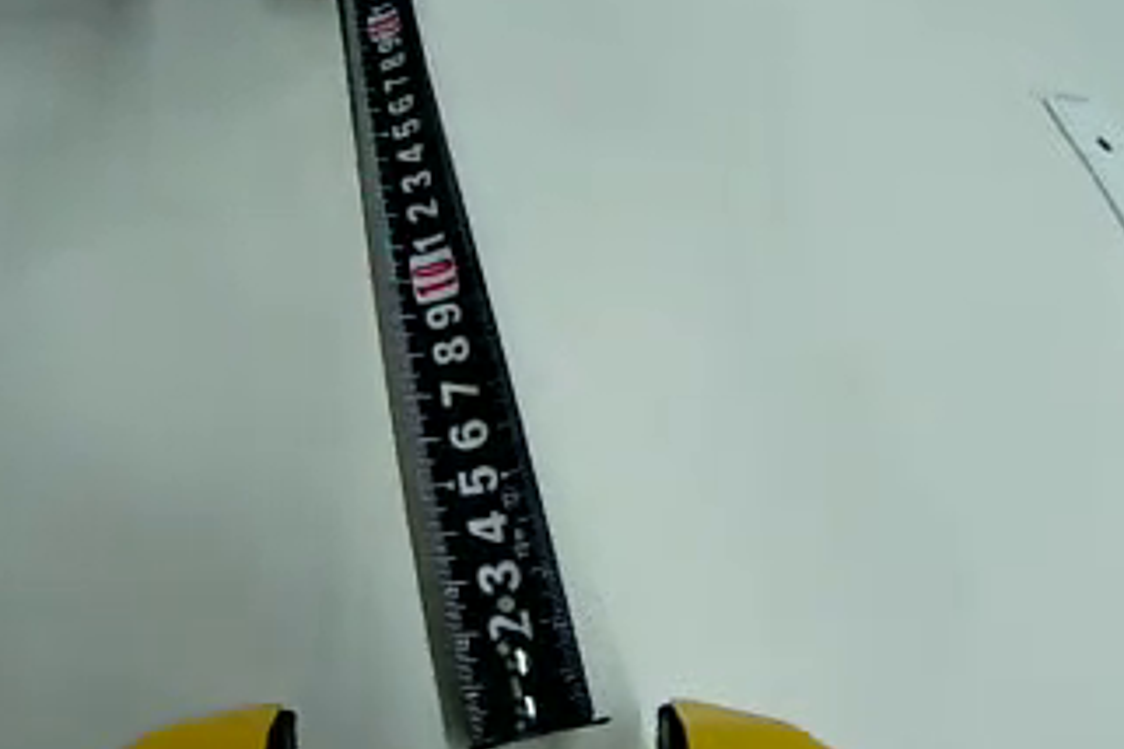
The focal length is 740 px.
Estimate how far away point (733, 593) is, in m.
0.149
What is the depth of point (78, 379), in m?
0.162
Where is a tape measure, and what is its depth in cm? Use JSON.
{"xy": [509, 652], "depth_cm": 12.7}
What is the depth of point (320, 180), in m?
0.193
